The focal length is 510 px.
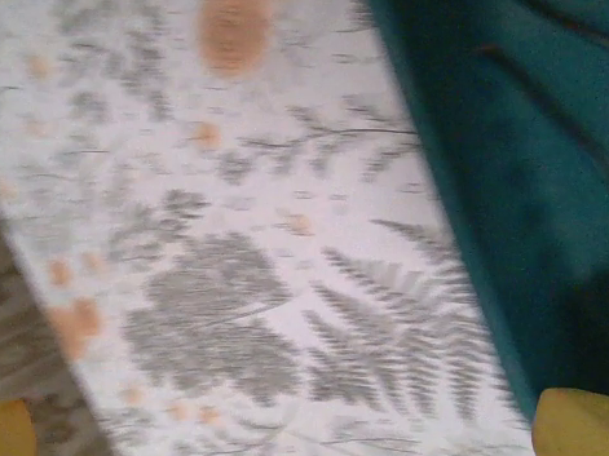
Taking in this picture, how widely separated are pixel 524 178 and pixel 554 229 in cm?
2.1

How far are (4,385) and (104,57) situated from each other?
1.039 feet

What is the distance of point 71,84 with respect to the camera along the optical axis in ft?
0.969

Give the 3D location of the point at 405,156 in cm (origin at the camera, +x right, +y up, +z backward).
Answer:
(4.0, 2.9, -20.6)

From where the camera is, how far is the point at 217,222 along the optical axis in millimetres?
268

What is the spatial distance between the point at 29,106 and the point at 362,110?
9.39 inches

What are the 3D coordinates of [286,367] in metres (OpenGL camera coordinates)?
(-0.010, -0.076, -0.274)

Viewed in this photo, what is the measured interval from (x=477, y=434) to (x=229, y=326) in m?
0.139

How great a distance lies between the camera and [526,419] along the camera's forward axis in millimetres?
141

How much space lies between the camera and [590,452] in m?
0.080

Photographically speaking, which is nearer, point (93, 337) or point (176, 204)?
point (176, 204)

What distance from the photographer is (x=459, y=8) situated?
163mm

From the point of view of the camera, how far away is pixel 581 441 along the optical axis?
82 mm

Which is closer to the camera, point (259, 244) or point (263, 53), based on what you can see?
point (263, 53)

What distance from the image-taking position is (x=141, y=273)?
31.4cm

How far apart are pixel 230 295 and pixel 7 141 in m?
0.211

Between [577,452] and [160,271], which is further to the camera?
[160,271]

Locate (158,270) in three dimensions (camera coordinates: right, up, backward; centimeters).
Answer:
(-9.0, -2.6, -30.5)

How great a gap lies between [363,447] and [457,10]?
0.210 metres

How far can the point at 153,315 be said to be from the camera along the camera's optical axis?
32.1 cm

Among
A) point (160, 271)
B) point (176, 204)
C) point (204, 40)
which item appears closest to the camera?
point (204, 40)

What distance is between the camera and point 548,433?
92 mm

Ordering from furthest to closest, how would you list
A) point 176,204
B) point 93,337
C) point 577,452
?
point 93,337
point 176,204
point 577,452
